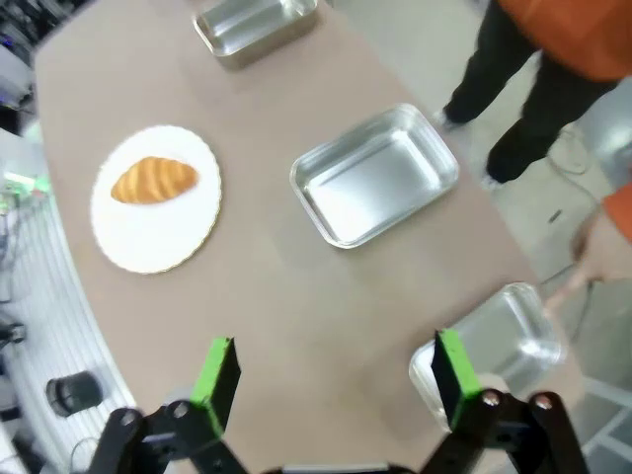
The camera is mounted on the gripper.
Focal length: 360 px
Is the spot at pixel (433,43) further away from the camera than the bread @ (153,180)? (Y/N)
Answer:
Y
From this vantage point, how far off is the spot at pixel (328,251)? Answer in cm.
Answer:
45.8 cm
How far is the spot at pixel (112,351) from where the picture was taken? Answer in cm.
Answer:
46.6 cm
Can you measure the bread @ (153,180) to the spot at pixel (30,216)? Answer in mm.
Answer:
536 mm
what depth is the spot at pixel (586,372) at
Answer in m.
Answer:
1.188 m
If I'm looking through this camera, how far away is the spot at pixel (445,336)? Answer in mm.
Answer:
123 mm
